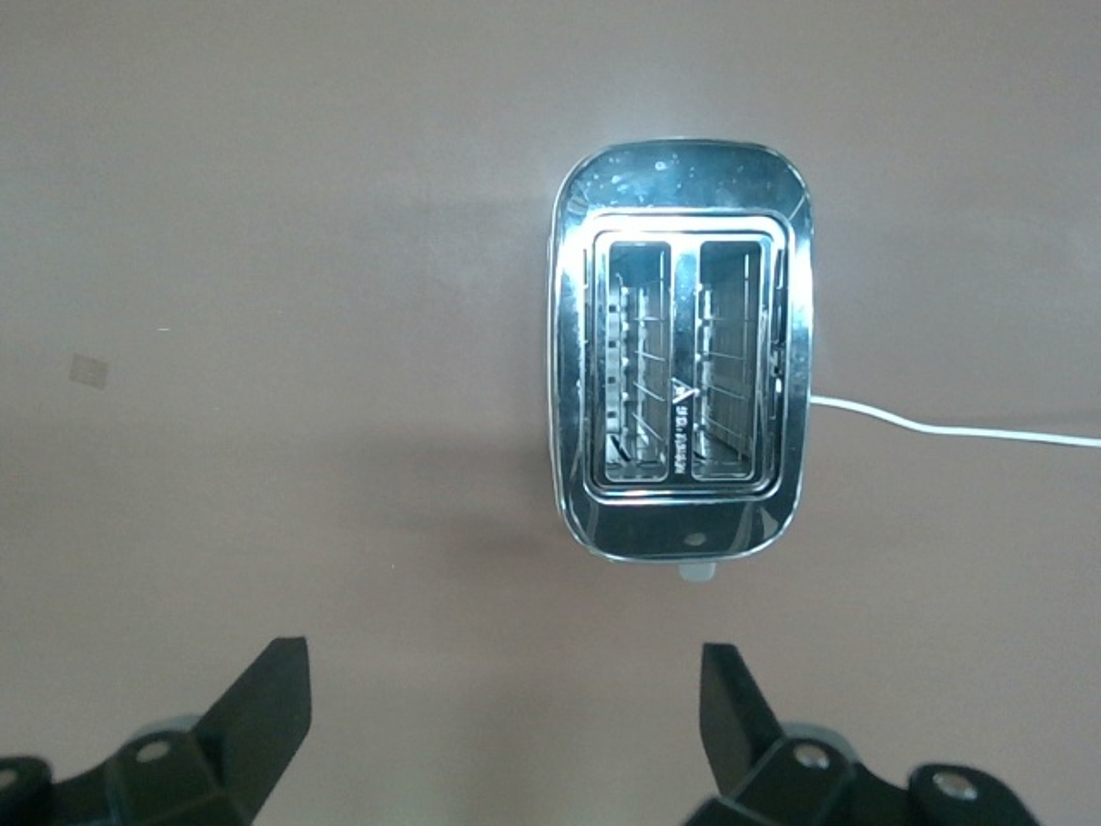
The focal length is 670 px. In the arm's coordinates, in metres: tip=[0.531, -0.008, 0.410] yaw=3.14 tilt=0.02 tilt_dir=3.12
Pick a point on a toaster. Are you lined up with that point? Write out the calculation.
Toaster: at (680, 369)
Where the gripper would land: (528, 429)
Gap right in the image ≈ 0.092 m
Gap up in the image ≈ 0.059 m
Image right, in the arm's axes = (cos(yaw), sin(yaw)) = (cos(3.14), sin(3.14)) = (-1.000, 0.002)
Image up, in the arm's axes = (-sin(yaw), cos(yaw)) = (-0.002, -1.000)
Move = gap right × image right + gap up × image up = 0.092 × (-1.000, 0.002) + 0.059 × (-0.002, -1.000) = (-0.092, -0.059) m
New position = tip + move = (0.531, -0.008) + (-0.092, -0.059) = (0.439, -0.067) m
Distance to move = √((-0.092)² + (-0.059)²) = 0.109 m
Lined up (within 0.02 m)? 0.109 ≥ 0.02, so no
